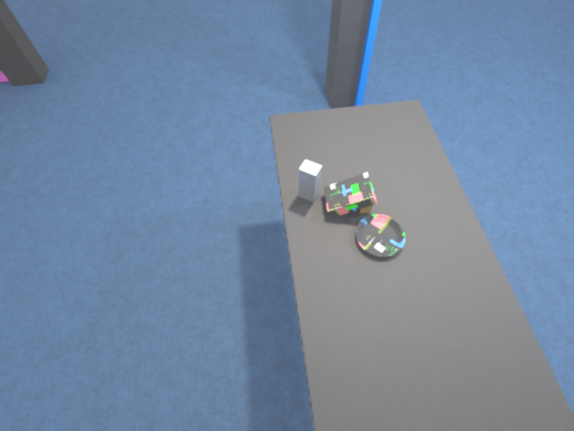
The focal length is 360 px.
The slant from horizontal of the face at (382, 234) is 0 degrees.
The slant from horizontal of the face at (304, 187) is 90 degrees.
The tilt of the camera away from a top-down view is 33 degrees.
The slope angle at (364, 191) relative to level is 25 degrees.
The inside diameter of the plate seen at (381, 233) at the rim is 14 centimeters.
